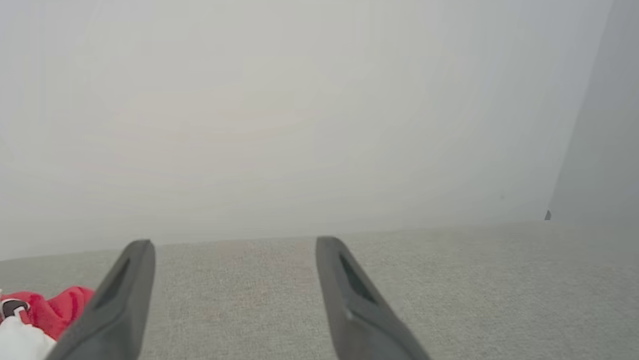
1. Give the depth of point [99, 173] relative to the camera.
532 mm or so.
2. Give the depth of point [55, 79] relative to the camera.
465 mm or so.
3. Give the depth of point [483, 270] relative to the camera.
349 mm or so.
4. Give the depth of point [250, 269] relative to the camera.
349 mm or so.
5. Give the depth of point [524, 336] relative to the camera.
289 mm or so.
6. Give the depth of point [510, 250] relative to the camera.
372 mm or so.
